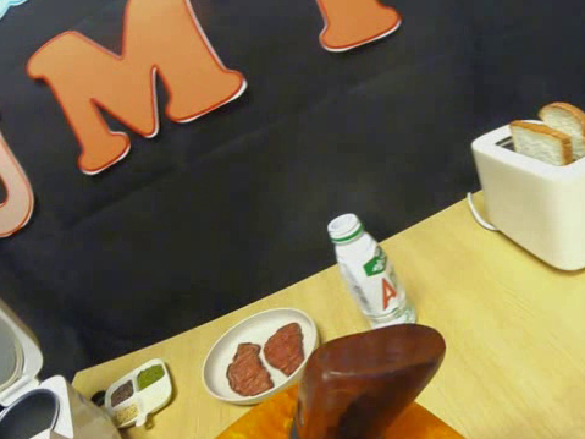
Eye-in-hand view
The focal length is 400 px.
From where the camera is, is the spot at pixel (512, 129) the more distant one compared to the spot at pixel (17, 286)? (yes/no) No.
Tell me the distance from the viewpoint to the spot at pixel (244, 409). Roughly 50.8 cm.
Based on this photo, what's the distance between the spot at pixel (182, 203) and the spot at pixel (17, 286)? Roughly 46.9 cm.
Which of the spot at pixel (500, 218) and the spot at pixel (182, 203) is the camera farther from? The spot at pixel (182, 203).
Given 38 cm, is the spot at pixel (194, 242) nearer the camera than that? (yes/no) No.
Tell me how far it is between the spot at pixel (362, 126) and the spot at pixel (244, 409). Roughly 58.4 cm.
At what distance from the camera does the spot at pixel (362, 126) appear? Roughly 70.8 cm.
